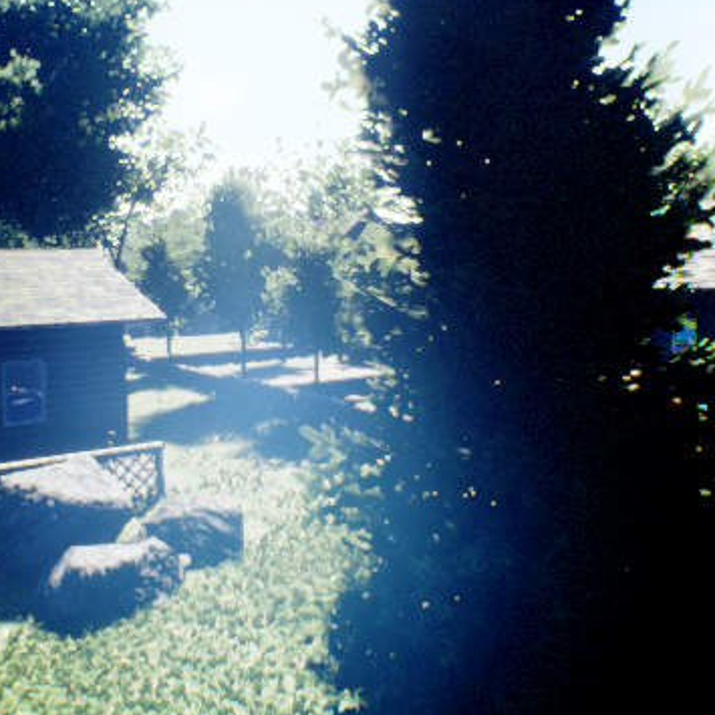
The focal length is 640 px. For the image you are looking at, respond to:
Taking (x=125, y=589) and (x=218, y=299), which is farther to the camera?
(x=218, y=299)

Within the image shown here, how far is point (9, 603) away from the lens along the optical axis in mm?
8172

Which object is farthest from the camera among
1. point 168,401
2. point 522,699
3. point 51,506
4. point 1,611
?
point 168,401

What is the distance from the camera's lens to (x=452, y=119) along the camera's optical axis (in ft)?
23.6

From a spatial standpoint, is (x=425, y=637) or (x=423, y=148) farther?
(x=423, y=148)

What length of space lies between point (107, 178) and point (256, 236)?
28.2 metres

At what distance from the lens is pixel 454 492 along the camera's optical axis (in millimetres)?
6377

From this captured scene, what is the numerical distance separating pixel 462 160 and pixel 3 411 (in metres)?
12.6

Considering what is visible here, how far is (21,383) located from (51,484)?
2214 cm

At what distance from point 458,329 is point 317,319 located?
15036 millimetres

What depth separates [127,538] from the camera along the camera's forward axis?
34.3 feet

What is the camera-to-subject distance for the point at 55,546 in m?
8.66

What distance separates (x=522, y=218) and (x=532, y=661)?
3907mm

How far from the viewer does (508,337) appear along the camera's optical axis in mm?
6577

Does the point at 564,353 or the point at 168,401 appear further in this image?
the point at 168,401

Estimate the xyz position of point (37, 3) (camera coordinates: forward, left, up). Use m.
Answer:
(51.22, 28.58, 31.81)

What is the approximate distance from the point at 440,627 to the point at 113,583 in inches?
159

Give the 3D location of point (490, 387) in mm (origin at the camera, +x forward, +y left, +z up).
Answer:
(6357, -1178, -249)

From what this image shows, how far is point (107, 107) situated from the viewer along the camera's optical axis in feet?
171

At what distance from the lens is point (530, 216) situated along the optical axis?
6839 millimetres

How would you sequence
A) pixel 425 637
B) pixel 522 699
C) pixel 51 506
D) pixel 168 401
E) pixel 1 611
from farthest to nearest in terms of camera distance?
pixel 168 401 > pixel 51 506 > pixel 1 611 > pixel 425 637 > pixel 522 699

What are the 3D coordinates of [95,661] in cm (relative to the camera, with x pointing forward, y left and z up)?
(699, 289, -331)

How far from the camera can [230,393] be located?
2480 centimetres
